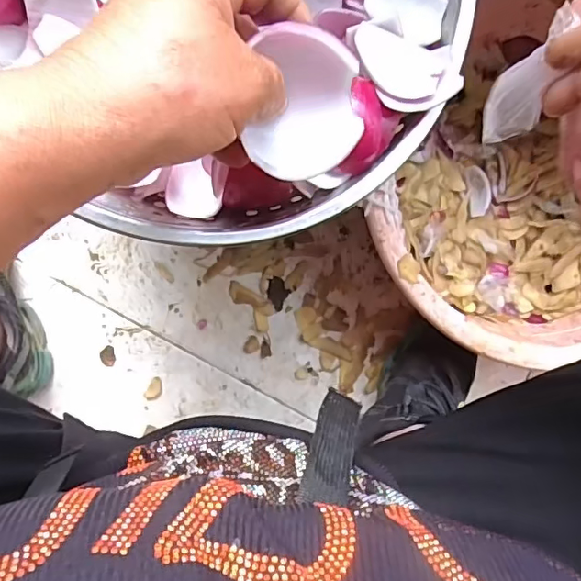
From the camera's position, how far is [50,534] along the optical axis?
0.493ft

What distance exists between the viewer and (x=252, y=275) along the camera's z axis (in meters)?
0.638

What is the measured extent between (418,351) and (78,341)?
393 millimetres

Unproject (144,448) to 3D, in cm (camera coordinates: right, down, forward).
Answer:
(-8.1, 8.8, 29.4)

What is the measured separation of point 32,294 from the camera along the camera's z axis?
23.82 inches

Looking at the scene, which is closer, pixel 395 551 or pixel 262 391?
pixel 395 551

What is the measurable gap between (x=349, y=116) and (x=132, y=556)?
8.23 inches

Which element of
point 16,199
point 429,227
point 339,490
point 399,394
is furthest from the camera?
point 399,394

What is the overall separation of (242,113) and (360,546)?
0.525 feet

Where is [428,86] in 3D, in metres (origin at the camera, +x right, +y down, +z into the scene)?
(0.085, -0.125, 0.325)

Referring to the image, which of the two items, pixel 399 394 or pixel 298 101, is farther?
pixel 399 394

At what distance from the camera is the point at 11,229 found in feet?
0.579

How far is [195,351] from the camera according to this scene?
2.069 ft

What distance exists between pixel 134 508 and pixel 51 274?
50.5 cm

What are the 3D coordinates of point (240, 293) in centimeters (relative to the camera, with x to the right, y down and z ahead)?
(-6.0, 0.3, 63.6)

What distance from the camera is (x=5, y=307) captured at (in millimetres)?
521

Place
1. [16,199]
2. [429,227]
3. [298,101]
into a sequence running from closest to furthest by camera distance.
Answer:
[16,199], [298,101], [429,227]

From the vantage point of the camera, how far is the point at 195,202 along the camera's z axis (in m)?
0.339

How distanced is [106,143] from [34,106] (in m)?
0.024

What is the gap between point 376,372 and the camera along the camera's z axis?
2.165 feet

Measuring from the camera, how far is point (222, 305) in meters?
0.635

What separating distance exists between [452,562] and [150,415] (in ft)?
1.654

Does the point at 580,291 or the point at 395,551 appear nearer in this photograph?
the point at 395,551
